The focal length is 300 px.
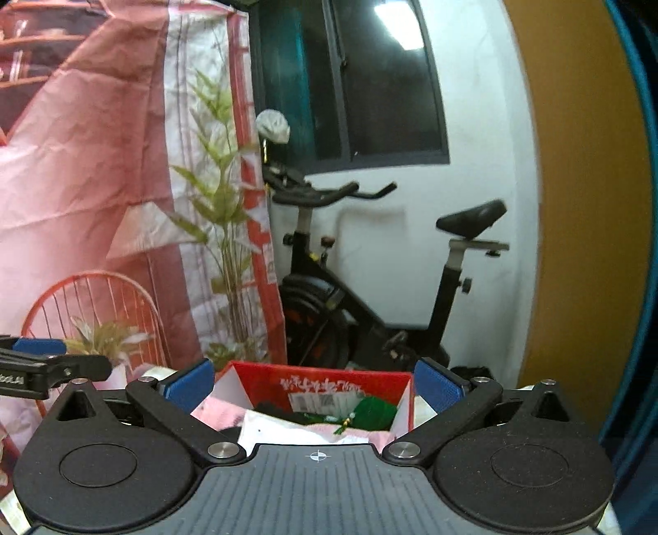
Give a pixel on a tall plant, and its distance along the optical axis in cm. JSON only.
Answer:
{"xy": [222, 231], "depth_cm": 94.6}

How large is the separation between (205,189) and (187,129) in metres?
0.202

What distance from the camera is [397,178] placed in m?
1.227

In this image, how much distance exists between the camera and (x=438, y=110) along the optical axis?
112.8 centimetres

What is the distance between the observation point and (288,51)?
1.479 meters

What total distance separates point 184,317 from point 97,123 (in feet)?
1.986

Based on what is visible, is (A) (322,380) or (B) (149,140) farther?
(B) (149,140)

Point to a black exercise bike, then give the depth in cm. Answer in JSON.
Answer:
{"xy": [357, 310], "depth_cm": 117.6}

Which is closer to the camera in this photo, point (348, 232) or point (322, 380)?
point (322, 380)

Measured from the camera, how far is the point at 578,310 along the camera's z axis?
0.488 metres

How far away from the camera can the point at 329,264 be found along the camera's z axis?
150.2 centimetres

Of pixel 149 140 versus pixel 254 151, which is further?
pixel 254 151

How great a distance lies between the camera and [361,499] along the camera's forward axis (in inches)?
1.73

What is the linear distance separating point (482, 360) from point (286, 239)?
103.5 cm

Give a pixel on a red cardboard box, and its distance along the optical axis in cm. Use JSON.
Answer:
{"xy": [267, 382], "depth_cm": 50.9}

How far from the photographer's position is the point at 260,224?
108.8cm

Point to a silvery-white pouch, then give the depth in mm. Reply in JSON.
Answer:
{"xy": [280, 430], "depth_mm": 351}

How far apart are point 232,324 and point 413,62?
1416 millimetres

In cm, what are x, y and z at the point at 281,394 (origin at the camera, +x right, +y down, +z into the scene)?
(-5.8, 18.3, 50.6)

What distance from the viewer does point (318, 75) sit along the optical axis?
142.7 cm

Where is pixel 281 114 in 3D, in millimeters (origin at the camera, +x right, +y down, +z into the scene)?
(-196, -1027, 1608)
